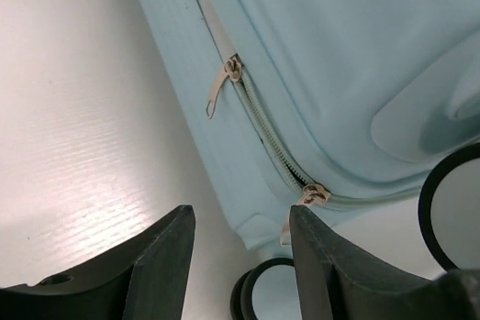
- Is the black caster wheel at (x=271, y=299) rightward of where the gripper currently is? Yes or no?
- yes
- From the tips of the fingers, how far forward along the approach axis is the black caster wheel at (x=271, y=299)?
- 7 mm along the approach axis.
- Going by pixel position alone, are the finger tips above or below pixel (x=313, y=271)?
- The finger tips appear above pixel (x=313, y=271) in the picture.
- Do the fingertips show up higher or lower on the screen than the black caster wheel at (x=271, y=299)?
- In the photo, the fingertips appear higher than the black caster wheel at (x=271, y=299).
